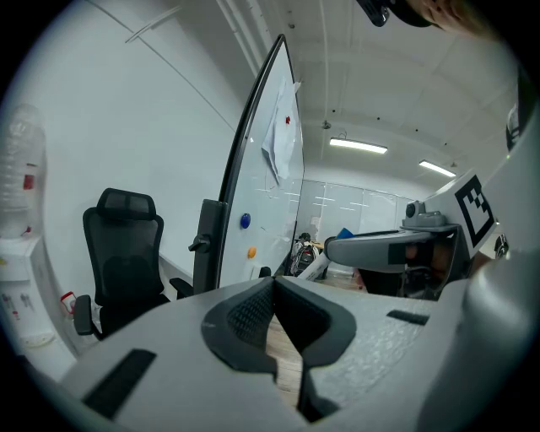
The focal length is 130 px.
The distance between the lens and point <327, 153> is 3.32 meters.
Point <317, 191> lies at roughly 3.38 meters from the camera.
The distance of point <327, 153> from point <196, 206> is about 3.66 meters.
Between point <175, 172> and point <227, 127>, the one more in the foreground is point <175, 172>.
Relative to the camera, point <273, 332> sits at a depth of 1.22 meters.
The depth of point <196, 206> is 1.15 meters.
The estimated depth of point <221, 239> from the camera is 0.16 meters.
